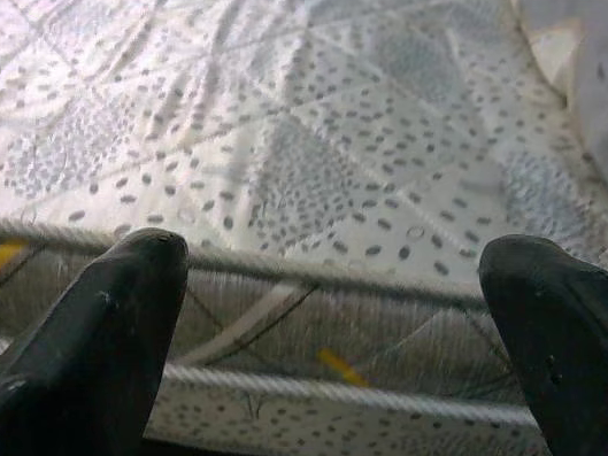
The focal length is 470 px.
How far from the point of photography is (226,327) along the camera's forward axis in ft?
0.796

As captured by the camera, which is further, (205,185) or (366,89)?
(366,89)

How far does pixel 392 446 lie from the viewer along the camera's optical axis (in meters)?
0.307

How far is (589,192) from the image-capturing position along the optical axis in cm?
29.0

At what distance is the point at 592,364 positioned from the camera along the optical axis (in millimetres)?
65

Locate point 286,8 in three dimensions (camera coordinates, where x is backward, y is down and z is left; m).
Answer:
(-0.452, -0.212, 0.017)

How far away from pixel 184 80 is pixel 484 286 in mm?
305

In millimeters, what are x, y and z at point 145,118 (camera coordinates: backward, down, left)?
(-316, -73, 107)

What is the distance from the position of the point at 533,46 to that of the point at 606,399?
42.8 centimetres

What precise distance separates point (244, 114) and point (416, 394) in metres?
0.210

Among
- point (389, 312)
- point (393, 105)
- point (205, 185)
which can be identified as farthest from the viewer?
point (393, 105)

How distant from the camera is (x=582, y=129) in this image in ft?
1.051

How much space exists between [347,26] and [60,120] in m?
0.263

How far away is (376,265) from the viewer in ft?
0.788

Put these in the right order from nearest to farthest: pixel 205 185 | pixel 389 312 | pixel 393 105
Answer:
pixel 389 312
pixel 205 185
pixel 393 105

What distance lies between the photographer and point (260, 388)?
0.866ft

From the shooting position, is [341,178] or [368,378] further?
[341,178]

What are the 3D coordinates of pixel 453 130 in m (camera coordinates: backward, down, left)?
(-0.334, -0.070, -0.107)

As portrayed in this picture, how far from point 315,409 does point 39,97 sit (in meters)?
0.282

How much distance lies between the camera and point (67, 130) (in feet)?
1.000

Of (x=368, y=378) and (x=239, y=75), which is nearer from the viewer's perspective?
(x=368, y=378)

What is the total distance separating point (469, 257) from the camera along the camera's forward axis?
24.7cm

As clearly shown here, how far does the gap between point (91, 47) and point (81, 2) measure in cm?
9.5
